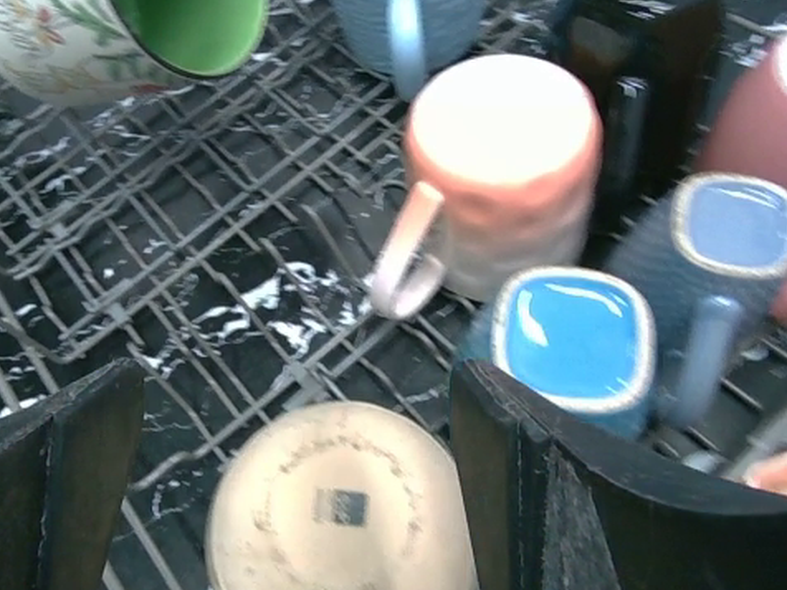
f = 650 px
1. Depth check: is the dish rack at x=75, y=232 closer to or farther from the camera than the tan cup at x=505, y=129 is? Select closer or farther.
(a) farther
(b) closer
a
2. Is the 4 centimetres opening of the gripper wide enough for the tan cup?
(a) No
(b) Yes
a
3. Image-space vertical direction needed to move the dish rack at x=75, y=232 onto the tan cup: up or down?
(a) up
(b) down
a
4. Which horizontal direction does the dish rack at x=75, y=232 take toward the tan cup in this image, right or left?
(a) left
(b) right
b
